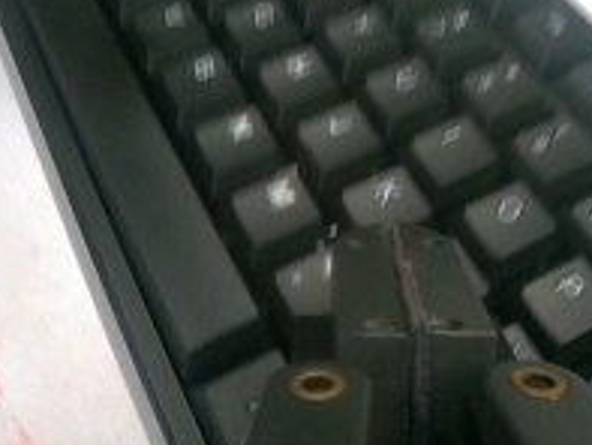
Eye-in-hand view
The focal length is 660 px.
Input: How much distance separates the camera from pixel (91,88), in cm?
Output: around 14.8 cm
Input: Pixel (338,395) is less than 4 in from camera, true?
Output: yes
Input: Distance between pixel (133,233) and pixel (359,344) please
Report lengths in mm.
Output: around 67 mm
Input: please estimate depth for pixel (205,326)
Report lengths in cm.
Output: around 11.6 cm
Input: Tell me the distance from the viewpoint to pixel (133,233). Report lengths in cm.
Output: around 12.8 cm
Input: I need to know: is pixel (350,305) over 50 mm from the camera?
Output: yes
